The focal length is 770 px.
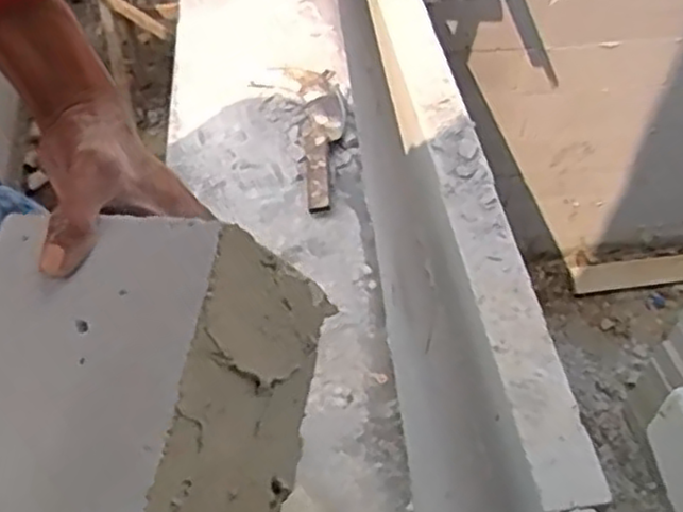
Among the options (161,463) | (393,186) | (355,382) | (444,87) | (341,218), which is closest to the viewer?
(161,463)

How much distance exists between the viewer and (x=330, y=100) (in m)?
1.242

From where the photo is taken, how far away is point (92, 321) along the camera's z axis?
0.373m

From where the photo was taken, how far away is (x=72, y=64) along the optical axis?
1.411 ft

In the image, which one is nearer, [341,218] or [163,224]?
[163,224]

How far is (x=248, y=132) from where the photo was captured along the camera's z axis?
1.247 metres

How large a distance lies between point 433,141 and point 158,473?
1145mm

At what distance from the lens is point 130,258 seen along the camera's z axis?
0.378 m

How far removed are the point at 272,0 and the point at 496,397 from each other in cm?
86.8

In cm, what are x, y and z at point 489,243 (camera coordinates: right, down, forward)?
(24.1, -1.9, 122.7)

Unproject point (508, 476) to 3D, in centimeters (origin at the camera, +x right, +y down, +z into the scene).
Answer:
(23.6, 31.1, 104.9)

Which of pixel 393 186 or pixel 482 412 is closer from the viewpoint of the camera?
pixel 482 412

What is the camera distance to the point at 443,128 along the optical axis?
141.1 cm

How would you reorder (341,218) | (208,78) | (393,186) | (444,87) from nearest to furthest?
1. (341,218)
2. (208,78)
3. (444,87)
4. (393,186)

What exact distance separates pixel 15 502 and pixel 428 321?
45.81 inches

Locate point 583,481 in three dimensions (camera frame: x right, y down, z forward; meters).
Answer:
(0.315, 0.293, 0.957)

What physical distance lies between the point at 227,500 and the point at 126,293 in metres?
0.107

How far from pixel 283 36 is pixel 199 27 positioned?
0.491 feet

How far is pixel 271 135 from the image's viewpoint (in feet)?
4.072

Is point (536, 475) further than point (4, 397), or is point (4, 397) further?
point (536, 475)

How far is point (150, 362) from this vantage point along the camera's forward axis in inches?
13.56

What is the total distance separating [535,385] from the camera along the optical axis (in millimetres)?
1057

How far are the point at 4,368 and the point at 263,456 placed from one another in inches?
5.20
